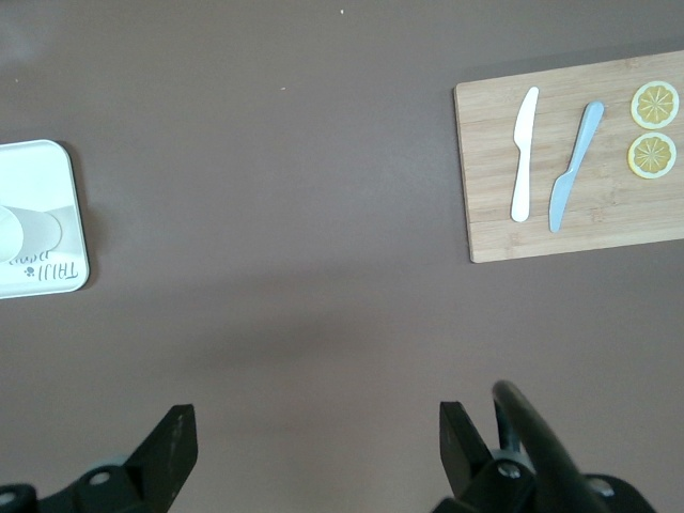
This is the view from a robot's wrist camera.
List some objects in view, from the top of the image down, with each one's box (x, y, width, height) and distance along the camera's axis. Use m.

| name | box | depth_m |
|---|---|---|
| wooden cutting board | [454, 51, 230, 211] | 0.548 |
| lemon slice | [631, 81, 48, 48] | 0.530 |
| white knife | [511, 87, 28, 135] | 0.542 |
| light blue knife | [549, 102, 55, 131] | 0.532 |
| lemon slice | [627, 133, 50, 45] | 0.537 |
| white tray | [0, 140, 89, 159] | 0.594 |
| white cup | [0, 205, 61, 59] | 0.542 |

